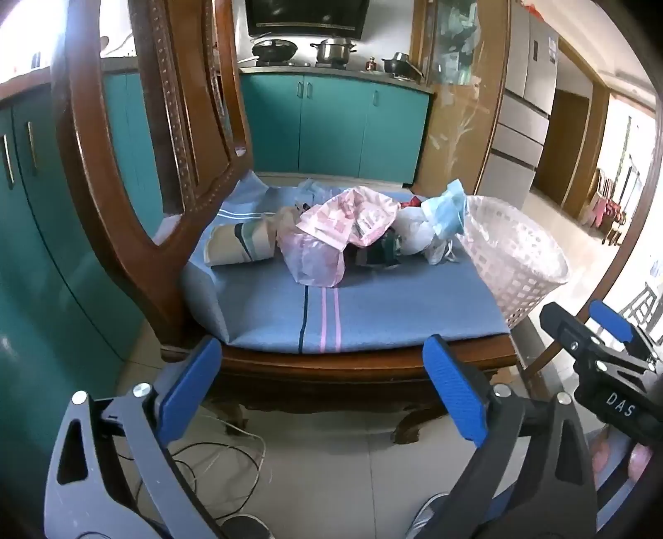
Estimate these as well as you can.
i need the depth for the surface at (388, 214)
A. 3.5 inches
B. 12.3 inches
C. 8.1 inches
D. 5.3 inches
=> B
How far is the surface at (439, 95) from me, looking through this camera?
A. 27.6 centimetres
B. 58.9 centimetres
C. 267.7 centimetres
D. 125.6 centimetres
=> D
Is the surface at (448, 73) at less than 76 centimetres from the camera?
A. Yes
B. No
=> B
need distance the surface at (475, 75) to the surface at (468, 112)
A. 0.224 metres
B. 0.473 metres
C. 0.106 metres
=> A
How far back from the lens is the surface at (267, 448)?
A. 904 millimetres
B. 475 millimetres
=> B
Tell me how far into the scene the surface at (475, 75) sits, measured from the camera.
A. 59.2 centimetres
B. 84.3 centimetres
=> B
